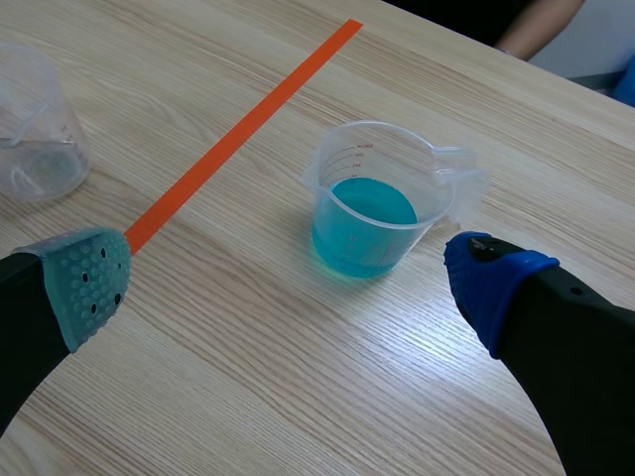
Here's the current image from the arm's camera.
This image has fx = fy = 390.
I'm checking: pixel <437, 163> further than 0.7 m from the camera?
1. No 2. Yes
1
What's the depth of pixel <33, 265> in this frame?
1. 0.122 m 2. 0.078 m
2
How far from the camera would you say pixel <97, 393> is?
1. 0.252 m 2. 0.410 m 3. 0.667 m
1
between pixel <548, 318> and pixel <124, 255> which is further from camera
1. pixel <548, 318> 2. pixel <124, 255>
2
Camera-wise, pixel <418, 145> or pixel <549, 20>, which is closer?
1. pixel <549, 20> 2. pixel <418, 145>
2
